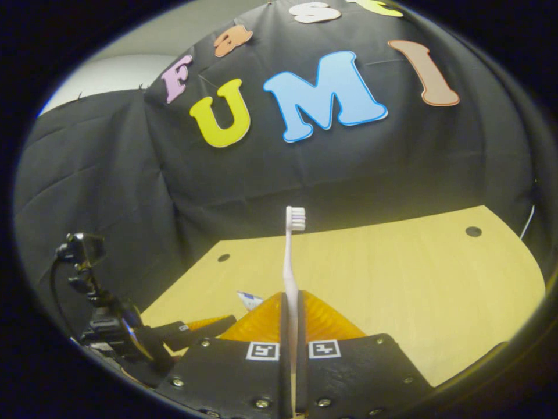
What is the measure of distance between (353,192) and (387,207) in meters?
0.129

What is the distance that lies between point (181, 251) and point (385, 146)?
3.796 feet

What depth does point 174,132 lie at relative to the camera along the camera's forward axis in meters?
0.843

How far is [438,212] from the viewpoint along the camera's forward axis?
454 millimetres

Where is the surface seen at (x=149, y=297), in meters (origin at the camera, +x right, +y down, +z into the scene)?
(-0.749, 0.550, 0.750)

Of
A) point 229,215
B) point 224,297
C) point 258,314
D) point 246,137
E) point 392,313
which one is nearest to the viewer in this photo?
point 258,314

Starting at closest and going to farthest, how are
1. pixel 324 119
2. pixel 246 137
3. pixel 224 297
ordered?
pixel 224 297
pixel 324 119
pixel 246 137

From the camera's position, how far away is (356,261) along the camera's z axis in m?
0.423

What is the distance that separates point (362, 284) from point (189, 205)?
38.20 inches

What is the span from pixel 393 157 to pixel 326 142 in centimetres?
22.0

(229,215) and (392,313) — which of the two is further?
(229,215)

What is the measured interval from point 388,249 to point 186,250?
3.467 feet

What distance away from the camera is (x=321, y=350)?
0.194ft

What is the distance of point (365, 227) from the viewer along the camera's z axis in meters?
0.563

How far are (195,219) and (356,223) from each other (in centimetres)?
85.3

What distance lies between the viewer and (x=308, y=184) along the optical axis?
2.128ft

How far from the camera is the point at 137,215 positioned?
32.59 inches

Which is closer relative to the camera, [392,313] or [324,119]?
[392,313]

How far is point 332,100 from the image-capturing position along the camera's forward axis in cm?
47.3

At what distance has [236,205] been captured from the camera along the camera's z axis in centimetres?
84.2

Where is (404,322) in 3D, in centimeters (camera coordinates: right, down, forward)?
(20.5, 21.1, 20.1)

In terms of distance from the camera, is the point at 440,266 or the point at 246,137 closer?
the point at 440,266

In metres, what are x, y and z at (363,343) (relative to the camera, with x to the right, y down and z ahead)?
(0.038, 0.070, 0.058)
